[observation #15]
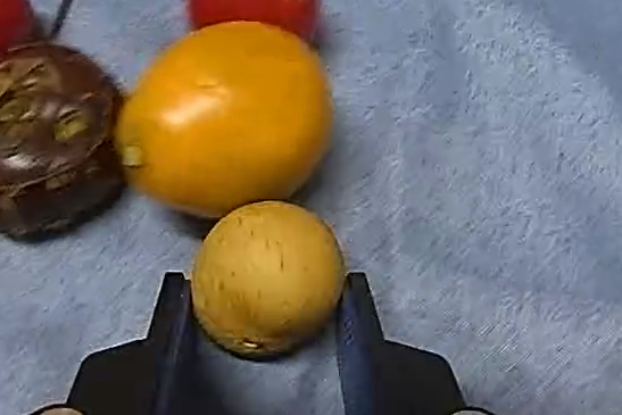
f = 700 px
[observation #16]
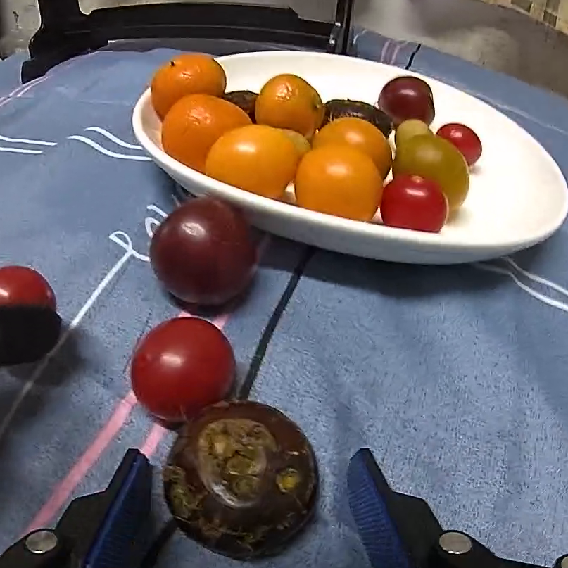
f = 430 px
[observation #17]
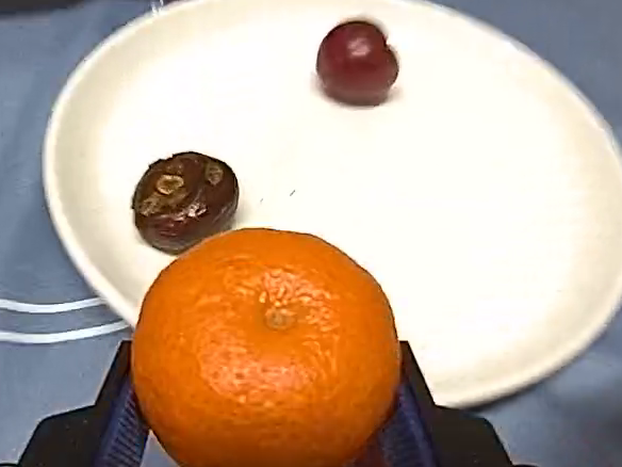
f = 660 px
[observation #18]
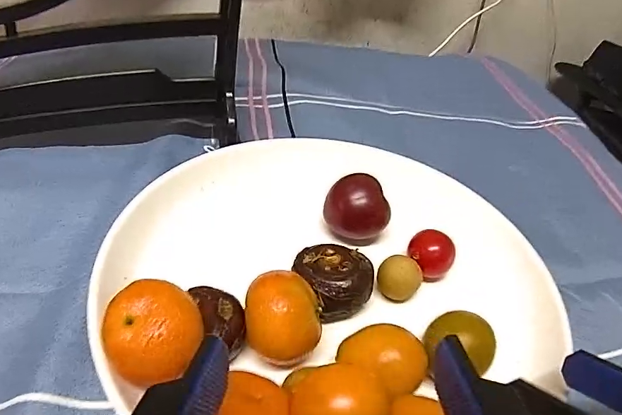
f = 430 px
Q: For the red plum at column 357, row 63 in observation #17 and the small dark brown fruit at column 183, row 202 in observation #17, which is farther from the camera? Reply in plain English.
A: The red plum is the more distant one.
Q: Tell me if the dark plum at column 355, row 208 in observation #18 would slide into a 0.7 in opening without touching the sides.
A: no
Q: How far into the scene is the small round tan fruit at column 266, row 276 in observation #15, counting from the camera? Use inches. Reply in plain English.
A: The camera is 4.2 in from the small round tan fruit at column 266, row 276 in observation #15.
